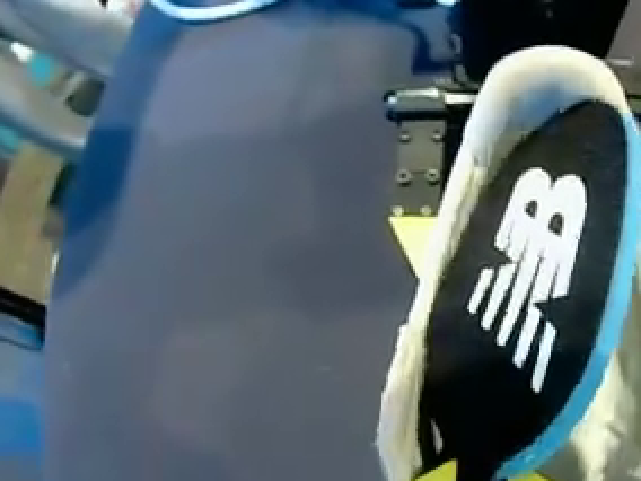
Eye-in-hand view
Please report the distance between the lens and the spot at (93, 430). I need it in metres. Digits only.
0.270

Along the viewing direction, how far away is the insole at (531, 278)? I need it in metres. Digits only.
0.094

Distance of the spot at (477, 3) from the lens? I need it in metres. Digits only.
0.165

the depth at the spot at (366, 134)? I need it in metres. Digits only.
0.271

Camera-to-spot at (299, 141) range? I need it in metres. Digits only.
0.287

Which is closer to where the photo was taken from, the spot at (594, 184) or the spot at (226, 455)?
spot at (594, 184)

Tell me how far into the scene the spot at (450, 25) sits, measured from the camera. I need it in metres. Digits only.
0.287

